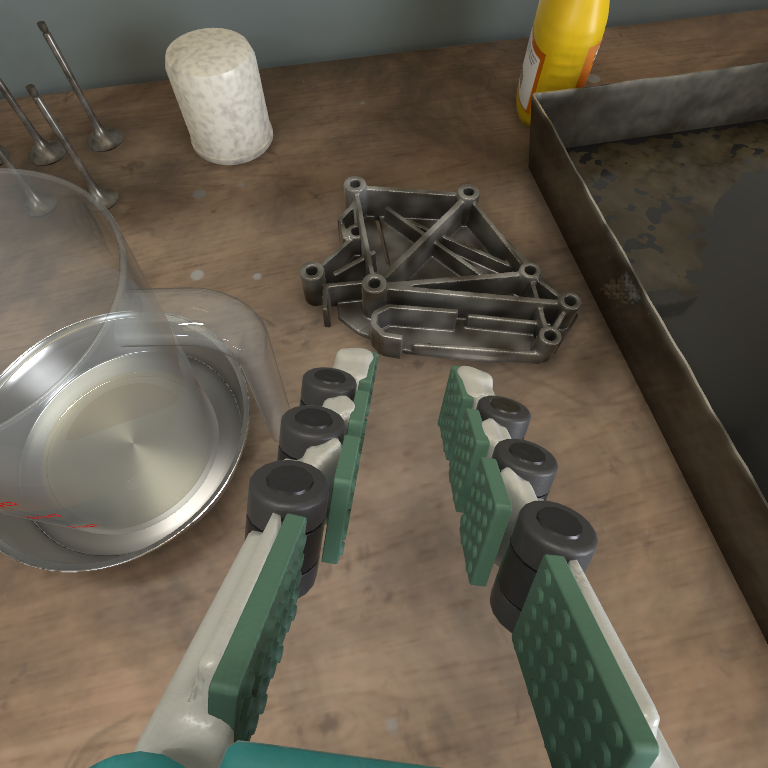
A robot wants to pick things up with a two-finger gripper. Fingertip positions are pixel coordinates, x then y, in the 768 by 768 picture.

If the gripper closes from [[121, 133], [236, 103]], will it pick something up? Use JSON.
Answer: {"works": false, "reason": "finger_hits_object"}

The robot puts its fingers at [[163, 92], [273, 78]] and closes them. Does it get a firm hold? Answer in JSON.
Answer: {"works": true}

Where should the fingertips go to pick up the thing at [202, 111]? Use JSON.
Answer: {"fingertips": [[162, 100], [273, 79]]}

